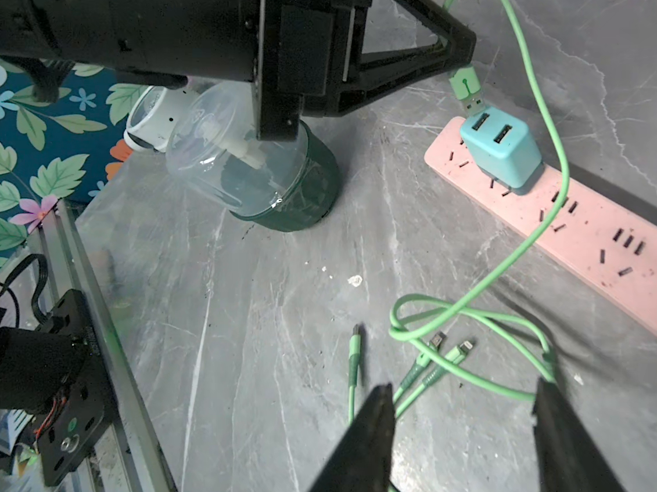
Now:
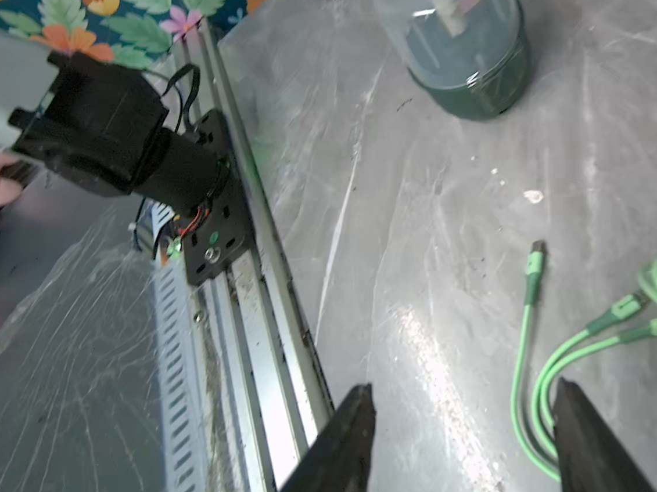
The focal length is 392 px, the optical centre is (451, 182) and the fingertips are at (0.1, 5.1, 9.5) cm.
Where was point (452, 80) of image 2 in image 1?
[258, 207]
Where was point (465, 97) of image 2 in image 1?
[277, 215]
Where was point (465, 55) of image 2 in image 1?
[257, 184]
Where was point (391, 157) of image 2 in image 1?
[240, 284]
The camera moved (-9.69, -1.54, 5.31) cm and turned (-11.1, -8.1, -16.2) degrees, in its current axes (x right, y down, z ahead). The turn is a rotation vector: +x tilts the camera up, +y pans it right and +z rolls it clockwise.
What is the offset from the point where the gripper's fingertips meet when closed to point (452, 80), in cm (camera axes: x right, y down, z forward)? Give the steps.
Match in image 1: (258, 207)
Lens distortion: small
Corrected for the turn = (258, 207) rotated by (11.1, 8.1, 16.2) degrees = (331, 87)
Shift in x = 331 - 452 = -121 px
Pixels from centre = 331 - 451 = -120 px
Depth = (focal length * move right - pixels from centre * move ahead) / shift = (392 * (-9.69) - (-120) * 5.31) / (-121) = (-3798.48 - (-637.2)) / (-121) = -3161.28 / (-121) = 26.1 cm
Right of the camera ≈ 0.1 cm
Down from the camera ≈ -6.3 cm
Offset = (right, down, depth) - fingertips = (0.1, -6.3, 26.1) - (0.1, 5.1, 9.5) = (0.0, -11.4, 16.6) cm
Between the fingers? no
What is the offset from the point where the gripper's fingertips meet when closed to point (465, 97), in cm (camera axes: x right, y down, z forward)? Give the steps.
Match in image 1: (277, 215)
Lens distortion: small
Corrected for the turn = (277, 215) rotated by (11.1, 8.1, 16.2) degrees = (346, 99)
Shift in x = 346 - 465 = -119 px
Pixels from centre = 346 - 451 = -105 px
Depth = (focal length * move right - pixels from centre * move ahead) / shift = (392 * (-9.69) - (-105) * 5.31) / (-119) = (-3798.48 - (-557.55)) / (-119) = -3240.93 / (-119) = 27.2 cm
Right of the camera ≈ 1.0 cm
Down from the camera ≈ -5.5 cm
Offset = (right, down, depth) - fingertips = (1.0, -5.5, 27.2) - (0.1, 5.1, 9.5) = (0.9, -10.6, 17.7) cm
Between the fingers? no
